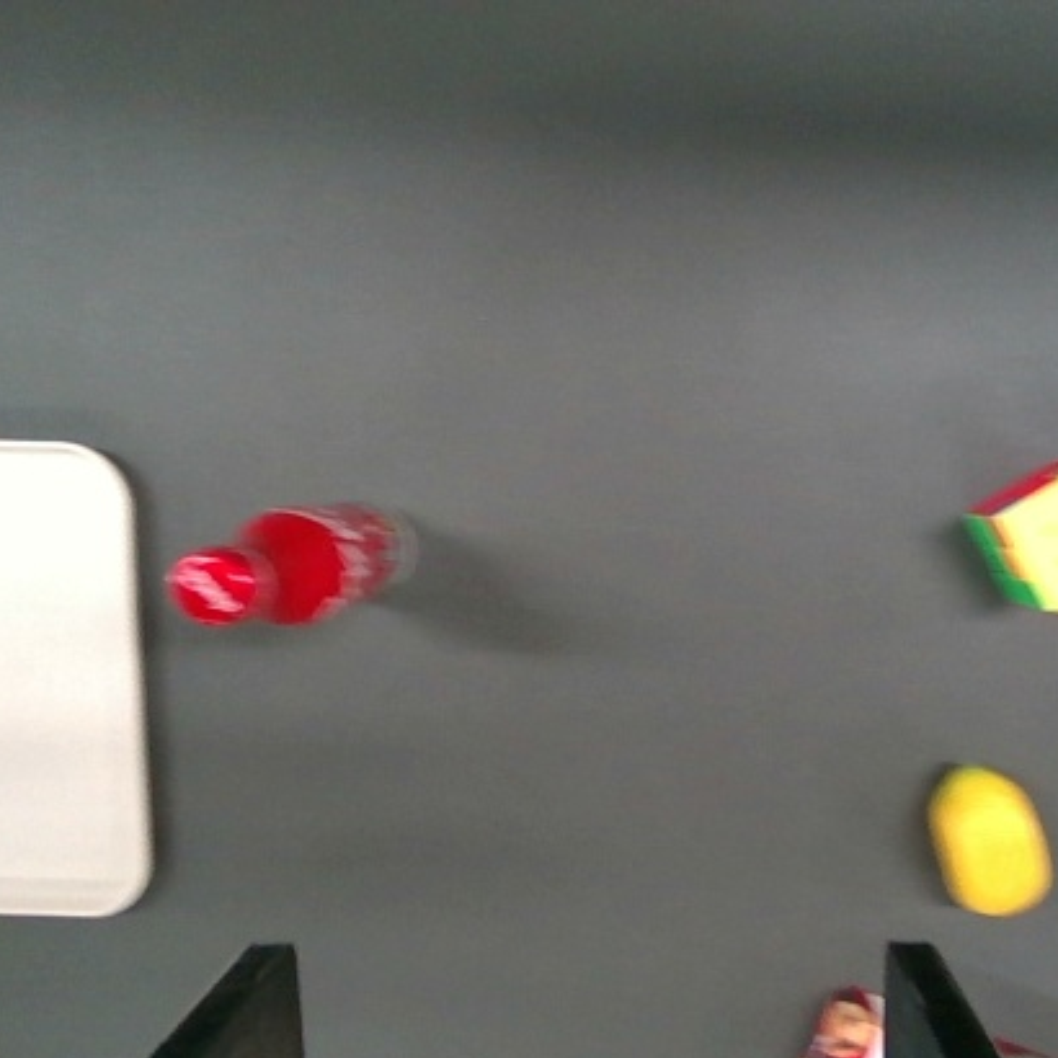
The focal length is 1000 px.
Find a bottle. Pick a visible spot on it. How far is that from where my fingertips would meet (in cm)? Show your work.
Where the fingertips would meet: at (581, 962), depth ≈ 15.5 cm
Bottle: at (298, 566), depth ≈ 37.8 cm
Ahead = object depth - fingertip depth = 37.8 - 15.5 = 22.3 cm
Right of the fingertips ≈ -12.2 cm
Down from the fingertips ≈ -7.4 cm
Straight-line distance = √(ahead² + right² + down²) = √(22.3² + (-12.2)² + (-7.4)²) = 26.5 cm
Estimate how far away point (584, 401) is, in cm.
53.2
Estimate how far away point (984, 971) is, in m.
0.57
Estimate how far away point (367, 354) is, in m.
0.53
